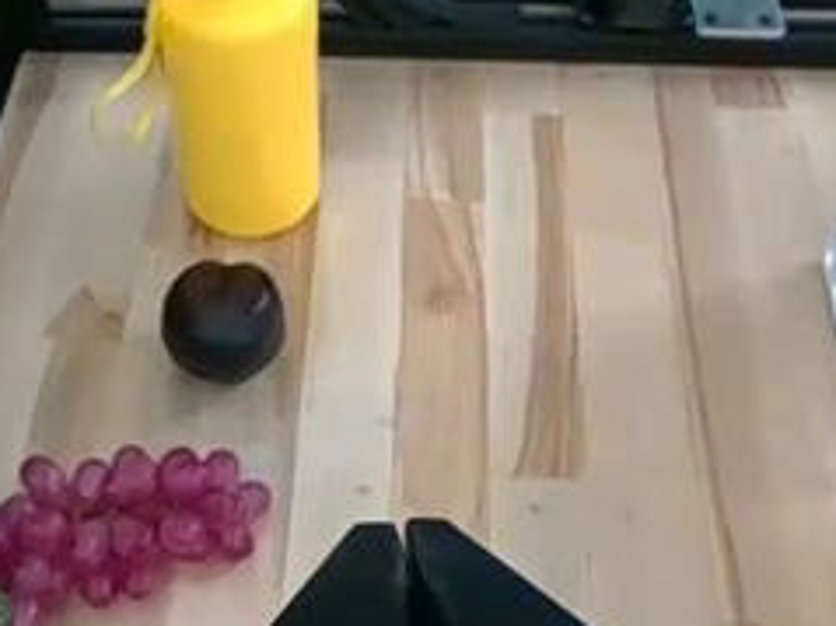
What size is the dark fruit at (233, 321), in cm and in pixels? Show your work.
True span: about 5.5 cm
Edges: (162, 321), (285, 321)
Span in the image = 285 - 162 = 123 px
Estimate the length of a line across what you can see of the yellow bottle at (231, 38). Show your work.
True span: about 7.3 cm
Edges: (152, 40), (316, 36)
Span in the image = sqrt((316 - 152)^2 + (40 - 36)^2) = 164 px
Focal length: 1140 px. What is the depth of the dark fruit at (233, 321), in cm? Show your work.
Depth = focal length * true span / span in the image = 1140 * 5.5 / 123 = 51.0 cm
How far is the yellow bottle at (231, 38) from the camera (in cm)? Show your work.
Depth = focal length * true span / span in the image = 1140 * 7.3 / 164 = 50.7 cm
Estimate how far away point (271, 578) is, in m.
0.483
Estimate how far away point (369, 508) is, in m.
0.501
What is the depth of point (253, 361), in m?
0.521
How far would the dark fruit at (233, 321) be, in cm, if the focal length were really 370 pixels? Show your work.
Depth = focal length * true span / span in the image = 370 * 5.5 / 123 = 16.5 cm
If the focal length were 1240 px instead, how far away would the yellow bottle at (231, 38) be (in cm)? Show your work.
Depth = focal length * true span / span in the image = 1240 * 7.3 / 164 = 55.2 cm
